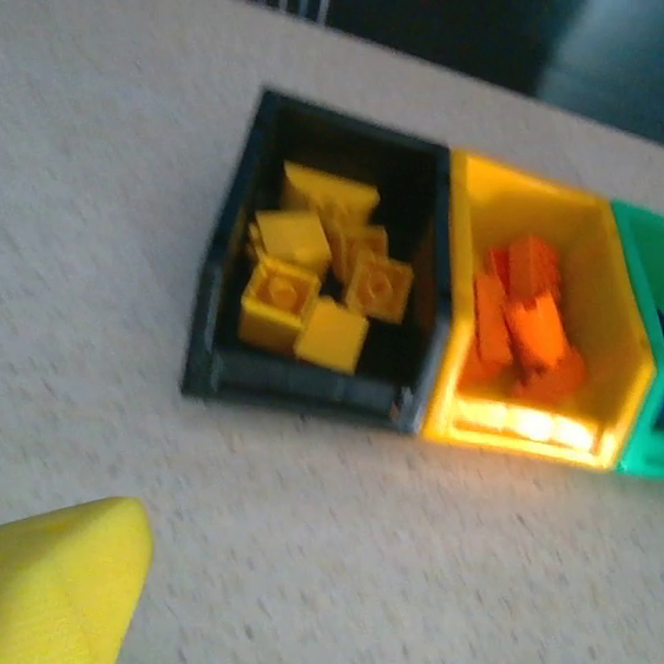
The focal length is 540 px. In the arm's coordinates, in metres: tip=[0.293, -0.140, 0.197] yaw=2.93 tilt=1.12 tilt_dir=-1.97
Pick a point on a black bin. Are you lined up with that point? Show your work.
Black bin: pixel (298, 383)
Going straight down, the gripper lands at: (262, 634)
Offset right in the image: about -0.004 m
Offset up in the image: about 0.106 m
Image right, in the arm's axes = (cos(yaw), sin(yaw)) = (cos(2.93), sin(2.93)) = (-0.978, 0.210)
Image up, in the arm's axes = (-sin(yaw), cos(yaw)) = (-0.210, -0.978)
Move = offset right * image right + offset up * image up = -0.004 * (-0.978, 0.210) + 0.106 * (-0.210, -0.978) = (-0.018, -0.105) m
Target = tip + move = (0.293, -0.140) + (-0.018, -0.105) = (0.275, -0.245) m
Length of the move = sqrt((-0.018)^2 + (-0.105)^2) = 0.107 m
Lined up (within 0.02 m)? 0.107 >= 0.02, so no
